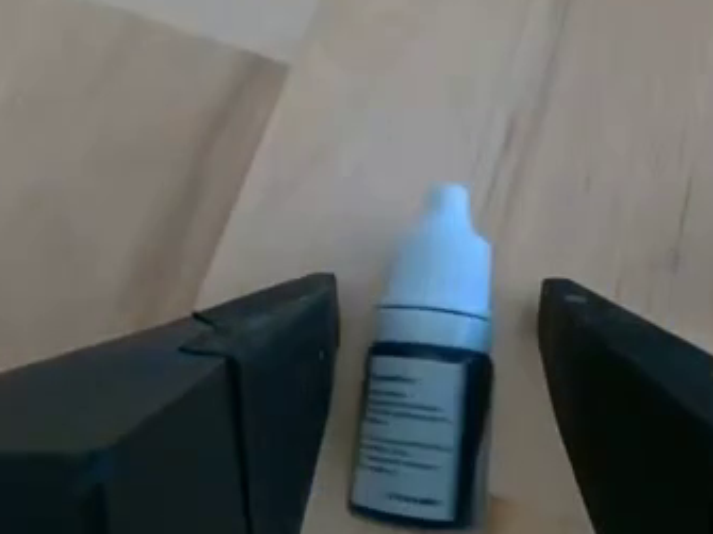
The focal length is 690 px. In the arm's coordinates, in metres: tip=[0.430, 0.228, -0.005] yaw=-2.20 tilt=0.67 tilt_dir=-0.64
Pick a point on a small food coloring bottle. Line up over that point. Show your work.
Small food coloring bottle: pixel (420, 388)
Going straight down, the gripper lands at: (448, 306)
Gap right in the picture ≈ -0.006 m
Gap up in the picture ≈ -0.013 m
Picture right, in the arm's axes = (cos(yaw), sin(yaw)) = (cos(-2.20), sin(-2.20)) = (-0.589, -0.808)
Picture up, in the arm's axes = (-sin(yaw), cos(yaw)) = (0.808, -0.589)
Move = gap right * picture right + gap up * picture up = -0.006 * (-0.589, -0.808) + (-0.013) * (0.808, -0.589) = (-0.007, 0.013) m
New position = tip + move = (0.430, 0.228) + (-0.007, 0.013) = (0.423, 0.241) m
Length of the move = sqrt((-0.007)^2 + 0.013^2) = 0.015 m
Lined up already (within 0.02 m)? 0.015 < 0.02, so yes
